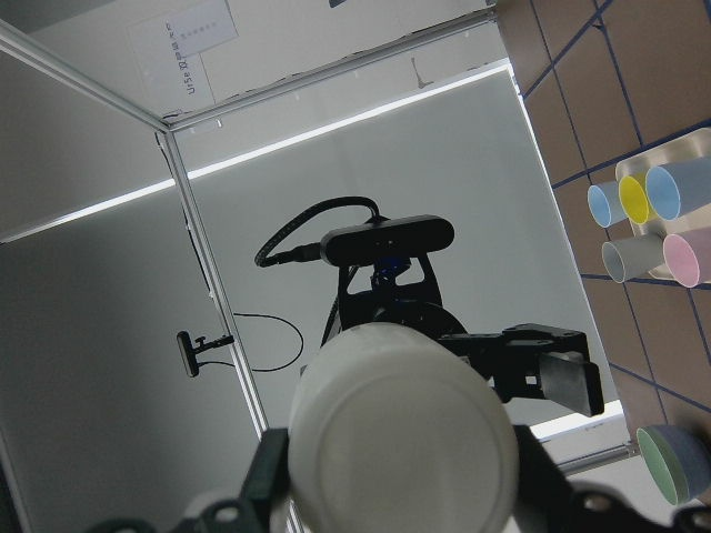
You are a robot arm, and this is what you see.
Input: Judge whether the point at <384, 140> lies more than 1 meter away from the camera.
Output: Yes.
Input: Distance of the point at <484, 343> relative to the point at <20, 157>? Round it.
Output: 3.1 meters.
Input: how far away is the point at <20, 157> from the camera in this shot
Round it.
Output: 2.7 meters.
